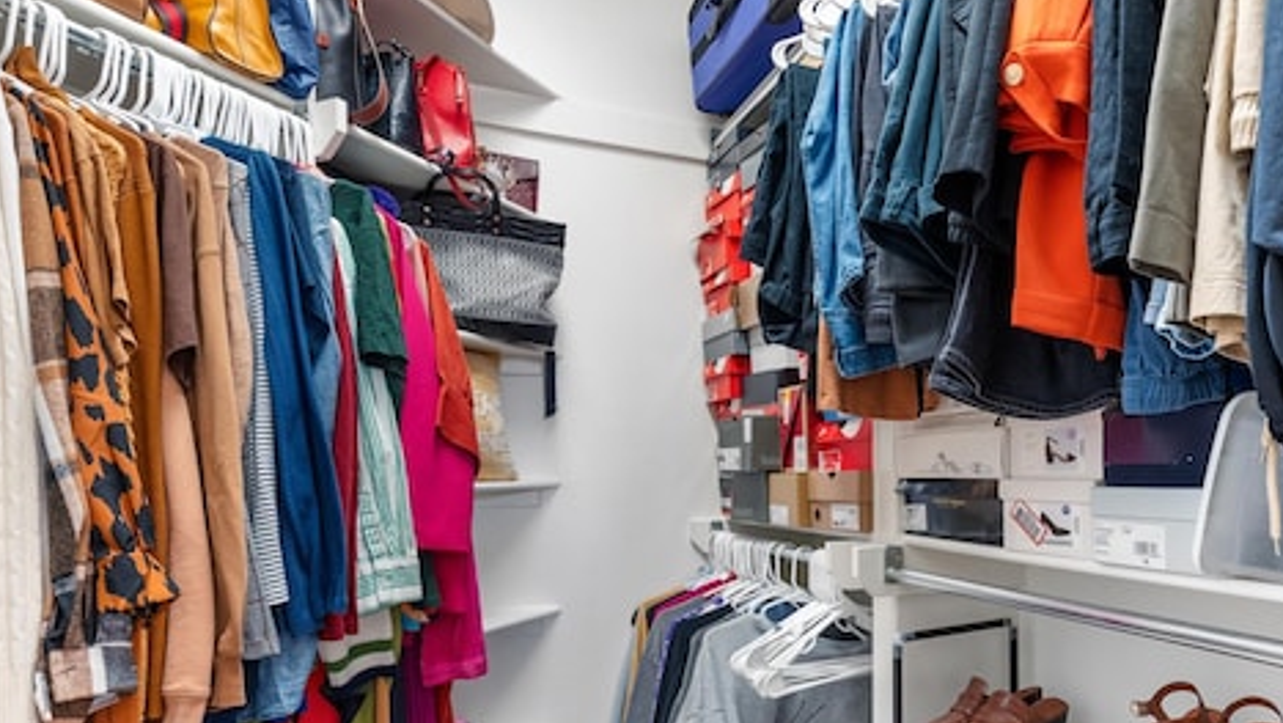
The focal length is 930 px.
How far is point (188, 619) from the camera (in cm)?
93.0
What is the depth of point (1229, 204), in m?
0.749
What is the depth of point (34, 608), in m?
0.831
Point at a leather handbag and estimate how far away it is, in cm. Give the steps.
Location: (490, 259)
Edges: (432, 191), (553, 342)
Span in the image = √((553 - 432)² + (342 - 191)²) = 193 px
Actual span ≈ 34.7 cm
Distance from the camera = focal length × actual span / span in the image = 930 × 34.7 / 193 = 167.2 cm
